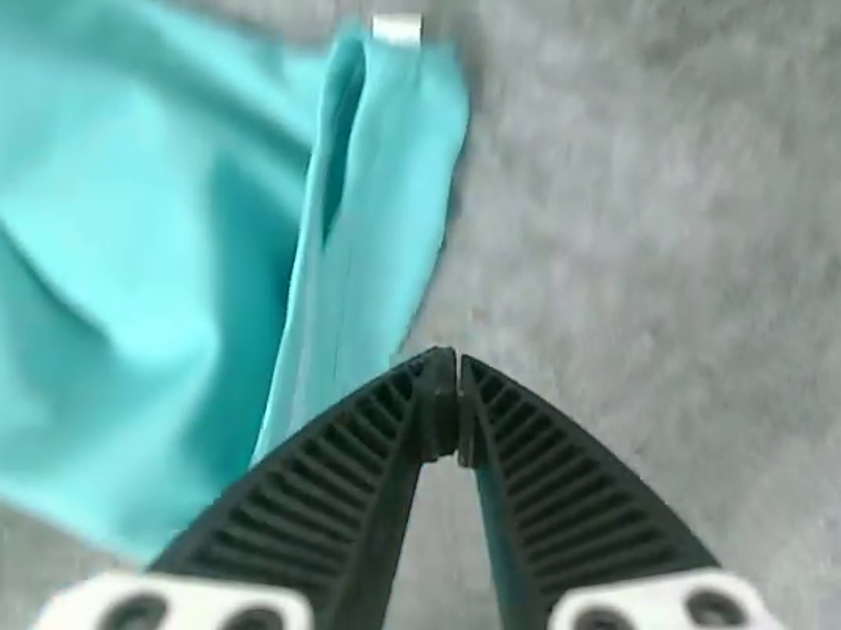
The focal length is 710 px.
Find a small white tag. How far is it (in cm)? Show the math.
Pixel: (397, 30)
Endpoints: (372, 29), (421, 29)
Apparent size = 421 − 372 = 49 px
Real size ≈ 1.4 cm
Depth = focal length × real size ÷ apparent size = 710 × 1.4 ÷ 49 = 20.3 cm
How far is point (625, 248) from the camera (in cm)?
22.5
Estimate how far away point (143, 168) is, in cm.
18.9
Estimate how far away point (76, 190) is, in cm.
18.7
